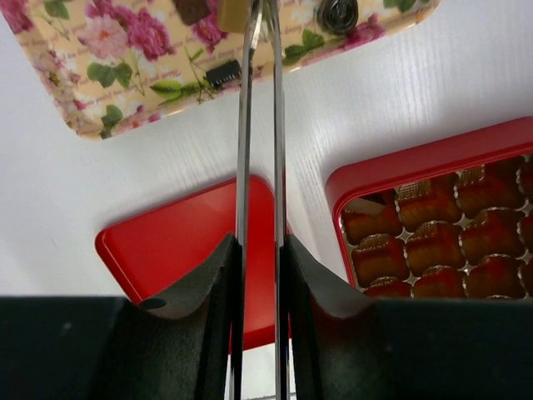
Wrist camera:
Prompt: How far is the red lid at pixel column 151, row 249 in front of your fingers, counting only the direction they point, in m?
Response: roughly 0.092 m

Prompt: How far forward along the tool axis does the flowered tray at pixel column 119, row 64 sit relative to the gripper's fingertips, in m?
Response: roughly 0.164 m

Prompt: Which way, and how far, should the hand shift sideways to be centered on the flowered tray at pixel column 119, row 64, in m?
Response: 0.111 m to the left

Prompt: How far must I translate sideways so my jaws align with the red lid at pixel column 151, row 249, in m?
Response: 0.112 m to the left

